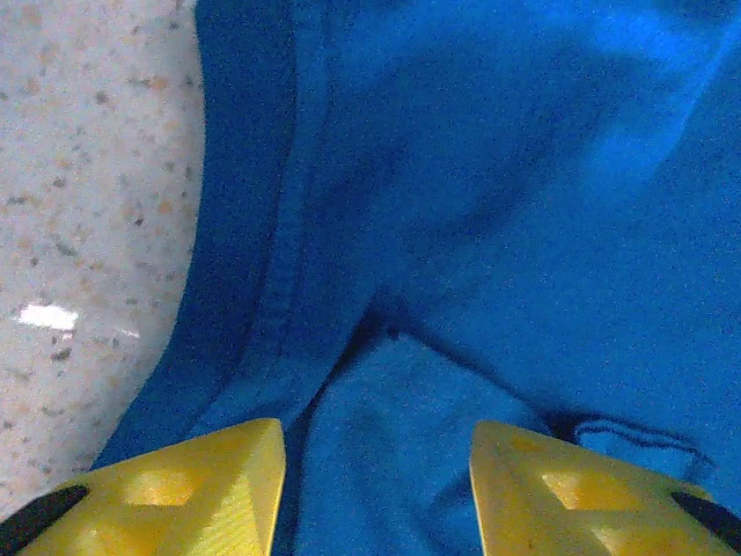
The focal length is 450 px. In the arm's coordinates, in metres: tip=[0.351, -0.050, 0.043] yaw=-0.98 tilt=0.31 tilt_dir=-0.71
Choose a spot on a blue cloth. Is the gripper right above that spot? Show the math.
Blue cloth: pixel (471, 202)
Where the gripper would land: (346, 373)
Gap right in the picture: about 0.033 m
Gap up in the picture: about 0.042 m
Picture right, in the arm's axes = (cos(yaw), sin(yaw)) = (cos(-0.98), sin(-0.98)) = (0.557, -0.830)
Picture up, in the arm's axes = (-sin(yaw), cos(yaw)) = (0.830, 0.557)
Move = gap right * picture right + gap up * picture up = 0.033 * (0.557, -0.830) + 0.042 * (0.830, 0.557) = (0.053, -0.004) m
Target = tip + move = (0.351, -0.050) + (0.053, -0.004) = (0.404, -0.054) m
Distance to move = sqrt(0.053^2 + (-0.004)^2) = 0.053 m
Lined up (within 0.02 m)? 0.053 >= 0.02, so no
